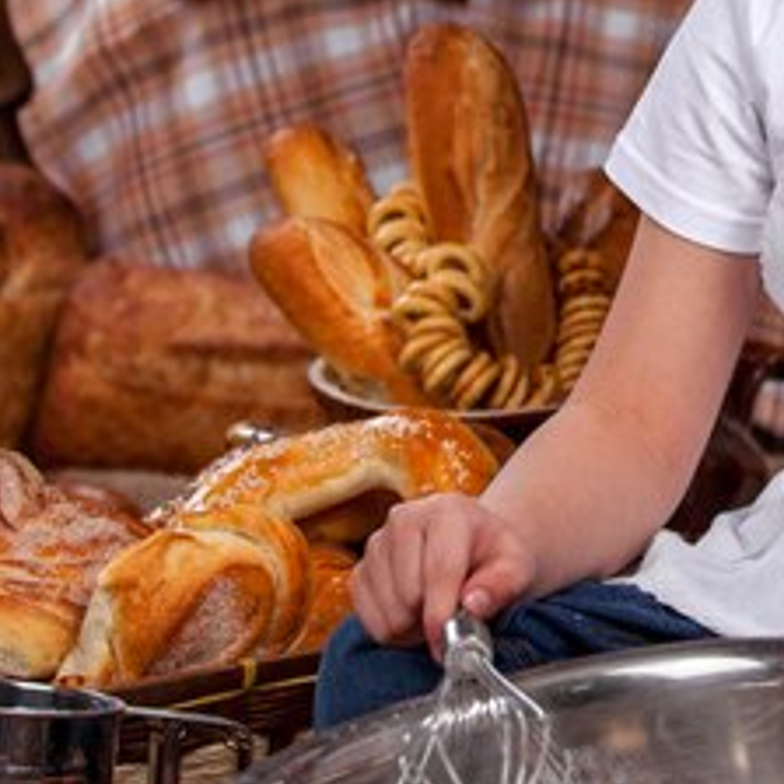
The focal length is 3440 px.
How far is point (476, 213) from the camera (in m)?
2.486
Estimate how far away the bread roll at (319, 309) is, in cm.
235.0
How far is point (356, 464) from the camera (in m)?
1.971
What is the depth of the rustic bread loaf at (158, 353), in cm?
274.8
